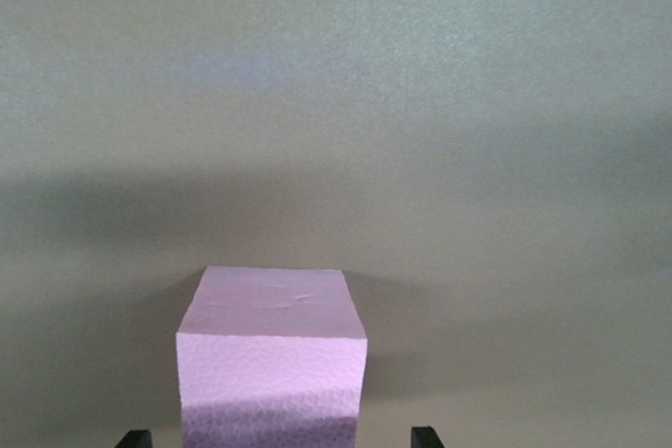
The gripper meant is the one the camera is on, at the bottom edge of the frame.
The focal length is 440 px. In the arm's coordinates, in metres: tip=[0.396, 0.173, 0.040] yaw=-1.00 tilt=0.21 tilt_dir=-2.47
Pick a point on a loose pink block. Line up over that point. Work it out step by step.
Loose pink block: pixel (272, 363)
Going straight down, the gripper lands at: (283, 433)
Error right in the image ≈ -0.002 m
Error up in the image ≈ 0.040 m
Image right, in the arm's axes = (cos(yaw), sin(yaw)) = (cos(-1.00), sin(-1.00)) = (0.540, -0.841)
Image up, in the arm's axes = (-sin(yaw), cos(yaw)) = (0.841, 0.540)
Move = error right × image right + error up × image up = -0.002 × (0.540, -0.841) + 0.040 × (0.841, 0.540) = (0.033, 0.023) m
New position = tip + move = (0.396, 0.173) + (0.033, 0.023) = (0.429, 0.196) m
Length of the move = √(0.033² + 0.023²) = 0.040 m
Lined up already (within 0.02 m)? 0.040 ≥ 0.02, so no
